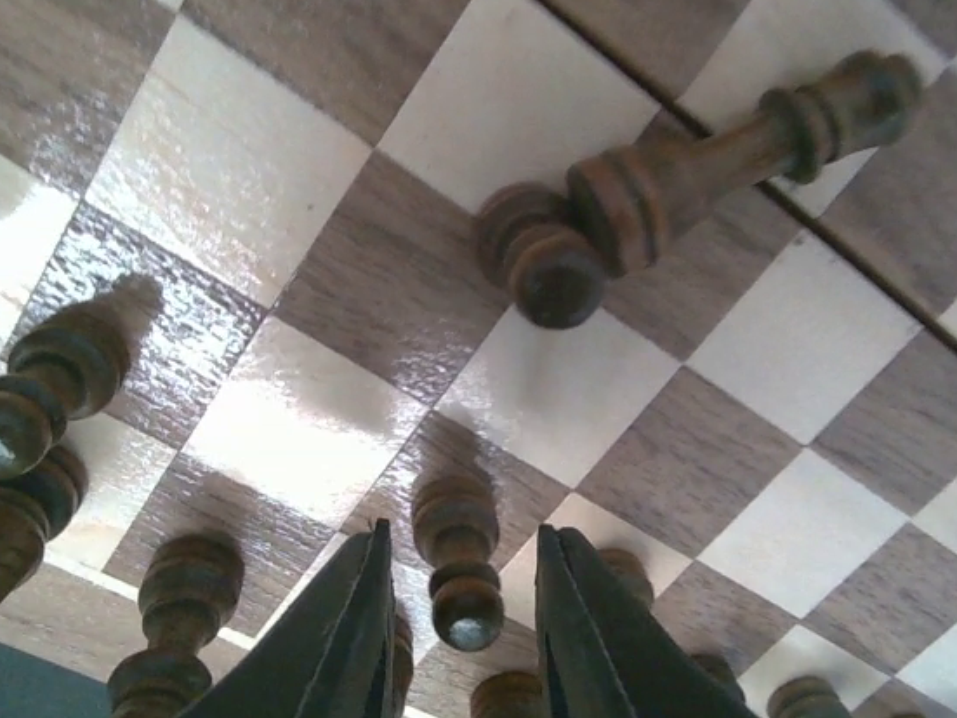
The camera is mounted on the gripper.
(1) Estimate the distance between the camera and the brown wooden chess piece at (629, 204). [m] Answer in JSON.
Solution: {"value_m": 0.09}
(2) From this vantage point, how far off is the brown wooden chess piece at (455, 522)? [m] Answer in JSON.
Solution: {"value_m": 0.11}
